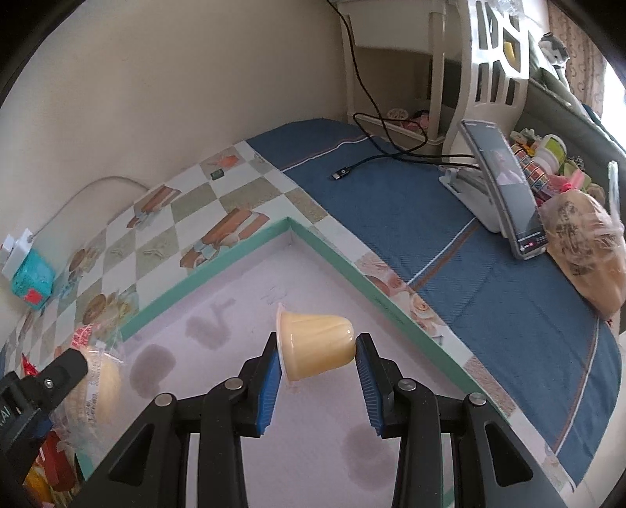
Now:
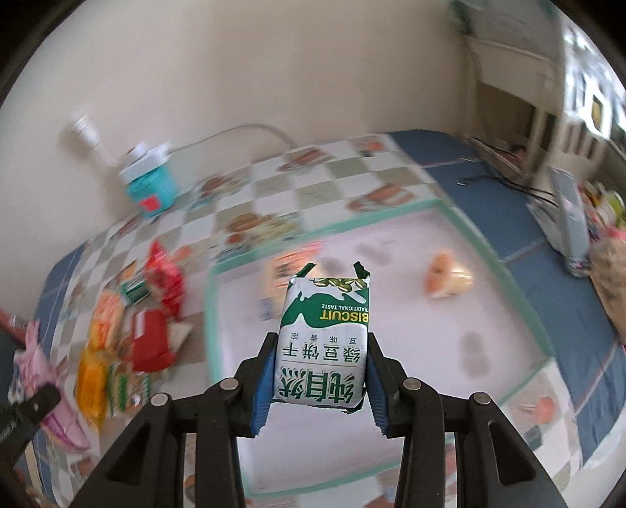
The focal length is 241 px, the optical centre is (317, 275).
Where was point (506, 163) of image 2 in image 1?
[404, 132]
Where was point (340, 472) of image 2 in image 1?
out of view
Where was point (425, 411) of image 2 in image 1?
on the gripper
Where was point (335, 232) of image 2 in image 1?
[155, 314]
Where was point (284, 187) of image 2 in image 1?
[127, 250]
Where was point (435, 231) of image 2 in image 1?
[292, 268]
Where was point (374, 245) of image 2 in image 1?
[207, 316]
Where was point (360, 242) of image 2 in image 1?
[191, 315]
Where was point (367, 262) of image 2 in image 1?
[198, 347]
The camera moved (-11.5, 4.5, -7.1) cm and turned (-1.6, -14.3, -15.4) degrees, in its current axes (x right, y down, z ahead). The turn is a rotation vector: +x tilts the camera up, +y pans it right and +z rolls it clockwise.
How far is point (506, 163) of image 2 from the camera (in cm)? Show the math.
In image 1: (404, 132)
Lens distortion: too large to triangulate
Estimated depth: about 36.0 cm
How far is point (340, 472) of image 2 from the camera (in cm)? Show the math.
In image 1: out of view, so can't triangulate
Estimated depth: about 14.4 cm
